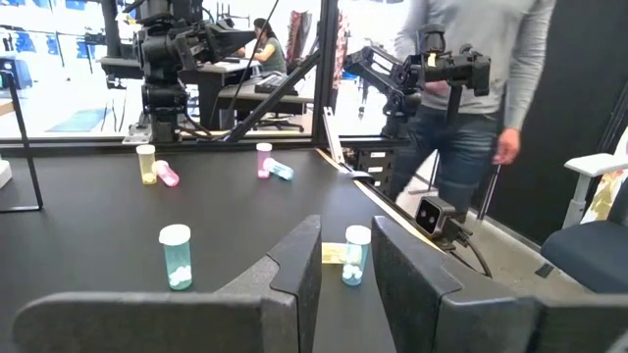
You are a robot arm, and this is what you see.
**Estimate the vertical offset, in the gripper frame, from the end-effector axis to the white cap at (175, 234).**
9.7 centimetres down

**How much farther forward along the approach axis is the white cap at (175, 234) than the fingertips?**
16.9 centimetres

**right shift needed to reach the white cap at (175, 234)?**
No

